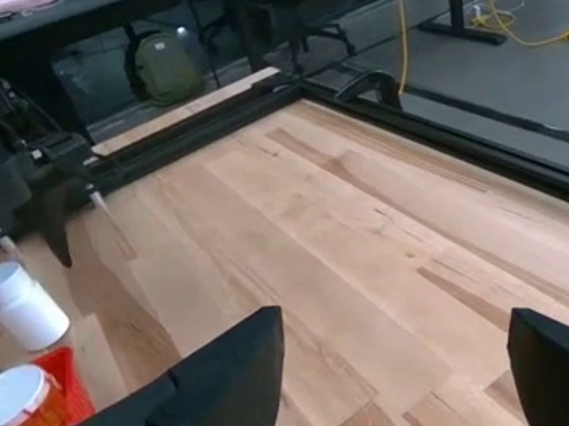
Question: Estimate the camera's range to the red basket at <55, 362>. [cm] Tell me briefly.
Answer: Close to 32.6 cm.

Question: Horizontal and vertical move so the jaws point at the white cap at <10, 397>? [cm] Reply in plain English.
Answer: Needs 21.1 cm to the left and 13.2 cm down to point at the white cap at <10, 397>.

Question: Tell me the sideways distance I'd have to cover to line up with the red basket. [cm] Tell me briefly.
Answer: Approximately 20.6 cm to the left.

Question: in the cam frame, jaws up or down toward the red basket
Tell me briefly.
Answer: Down.

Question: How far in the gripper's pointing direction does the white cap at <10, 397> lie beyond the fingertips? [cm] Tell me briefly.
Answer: 14.3 cm more.

